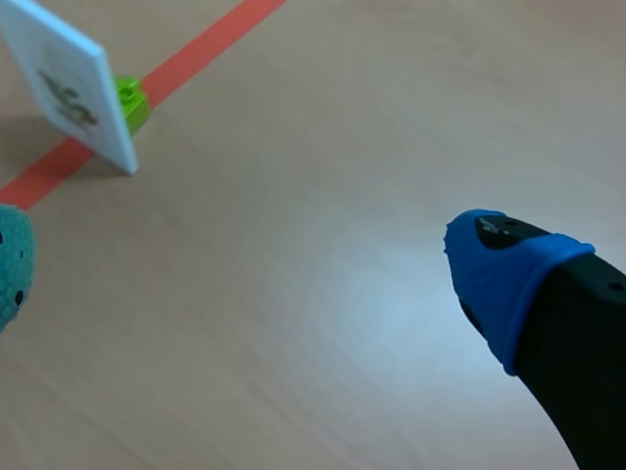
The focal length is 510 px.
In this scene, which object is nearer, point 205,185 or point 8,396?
point 8,396

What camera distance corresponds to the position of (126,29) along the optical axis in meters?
0.318

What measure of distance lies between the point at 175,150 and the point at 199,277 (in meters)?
0.079

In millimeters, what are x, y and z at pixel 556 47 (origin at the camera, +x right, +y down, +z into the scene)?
(172, -132, 357)

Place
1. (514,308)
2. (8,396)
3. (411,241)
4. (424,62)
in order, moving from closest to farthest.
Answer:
(514,308) < (8,396) < (411,241) < (424,62)

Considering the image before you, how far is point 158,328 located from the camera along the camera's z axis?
25.8 cm

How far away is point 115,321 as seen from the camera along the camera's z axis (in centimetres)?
25.6

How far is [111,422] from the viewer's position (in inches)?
9.45

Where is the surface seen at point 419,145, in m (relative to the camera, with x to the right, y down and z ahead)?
(0.066, -0.055, 0.315)

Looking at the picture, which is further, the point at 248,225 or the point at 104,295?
the point at 248,225

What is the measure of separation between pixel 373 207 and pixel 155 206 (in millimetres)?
124

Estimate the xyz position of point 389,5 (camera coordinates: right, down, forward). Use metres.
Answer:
(0.054, -0.161, 0.352)

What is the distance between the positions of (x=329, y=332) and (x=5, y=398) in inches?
6.37

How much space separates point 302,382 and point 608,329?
0.201 metres

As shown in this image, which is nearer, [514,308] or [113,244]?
[514,308]

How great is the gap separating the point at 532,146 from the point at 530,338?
10.46 inches

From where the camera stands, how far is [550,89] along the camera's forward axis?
0.343m

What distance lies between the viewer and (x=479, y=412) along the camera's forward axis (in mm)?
265

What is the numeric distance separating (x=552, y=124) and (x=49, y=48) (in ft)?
0.978

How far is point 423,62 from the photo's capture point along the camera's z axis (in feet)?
1.109

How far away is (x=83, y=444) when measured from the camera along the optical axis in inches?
9.26

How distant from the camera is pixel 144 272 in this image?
0.875 feet

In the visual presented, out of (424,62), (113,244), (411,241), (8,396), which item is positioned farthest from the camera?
(424,62)
